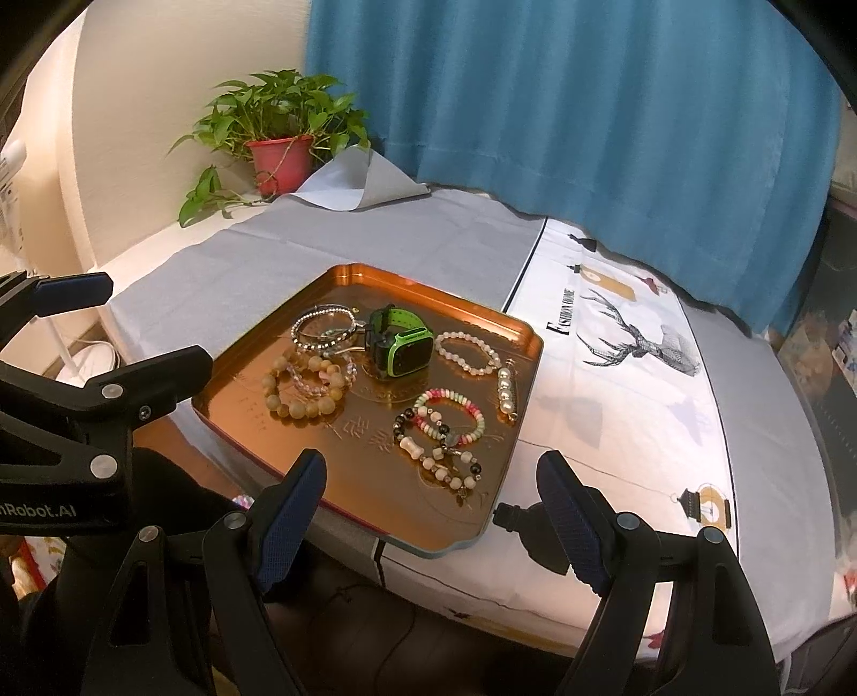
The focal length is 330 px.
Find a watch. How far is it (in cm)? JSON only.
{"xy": [400, 344], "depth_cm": 25.6}
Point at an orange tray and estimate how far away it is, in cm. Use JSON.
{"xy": [376, 484], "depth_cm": 20.9}
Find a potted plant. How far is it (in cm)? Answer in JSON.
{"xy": [284, 124], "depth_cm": 49.1}
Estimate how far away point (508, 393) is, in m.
0.27
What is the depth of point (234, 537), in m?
0.06
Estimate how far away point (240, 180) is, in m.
0.62
